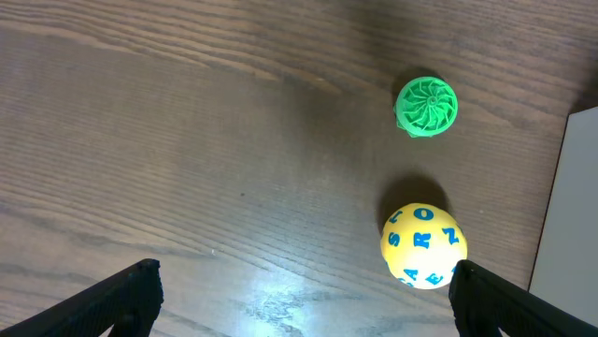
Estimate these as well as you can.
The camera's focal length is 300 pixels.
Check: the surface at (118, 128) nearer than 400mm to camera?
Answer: yes
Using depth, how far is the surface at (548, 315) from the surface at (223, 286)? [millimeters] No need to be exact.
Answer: About 273mm, straight-line.
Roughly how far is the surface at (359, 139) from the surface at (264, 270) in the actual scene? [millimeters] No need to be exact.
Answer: Just about 153mm.
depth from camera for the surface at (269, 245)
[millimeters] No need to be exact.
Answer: The depth is 289mm.
